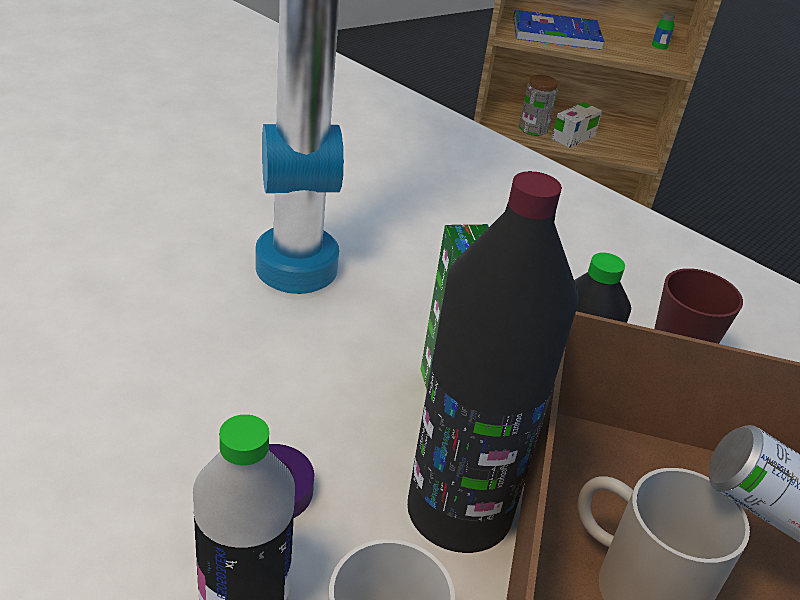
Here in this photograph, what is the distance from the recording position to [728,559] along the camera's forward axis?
591 millimetres

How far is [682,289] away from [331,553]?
43.9 centimetres

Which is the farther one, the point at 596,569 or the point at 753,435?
the point at 596,569

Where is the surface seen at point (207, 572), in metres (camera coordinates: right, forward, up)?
(-0.127, 0.580, -0.180)

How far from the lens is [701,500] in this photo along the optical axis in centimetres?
65.8

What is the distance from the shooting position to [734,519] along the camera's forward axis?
24.92 inches

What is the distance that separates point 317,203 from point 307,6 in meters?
0.205

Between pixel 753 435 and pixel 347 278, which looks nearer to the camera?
pixel 753 435

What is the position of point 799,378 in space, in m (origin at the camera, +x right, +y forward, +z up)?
(0.335, 0.736, -0.066)

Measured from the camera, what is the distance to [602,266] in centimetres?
77.0

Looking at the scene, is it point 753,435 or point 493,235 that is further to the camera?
point 753,435

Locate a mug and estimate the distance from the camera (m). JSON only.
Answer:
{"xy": [677, 523], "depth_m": 0.682}

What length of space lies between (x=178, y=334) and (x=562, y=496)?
0.393 meters

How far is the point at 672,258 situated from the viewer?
1.055 meters

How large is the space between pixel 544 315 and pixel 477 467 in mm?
140

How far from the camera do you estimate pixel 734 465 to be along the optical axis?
60.8 centimetres

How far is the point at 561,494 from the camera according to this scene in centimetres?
74.5

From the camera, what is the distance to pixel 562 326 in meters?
0.562
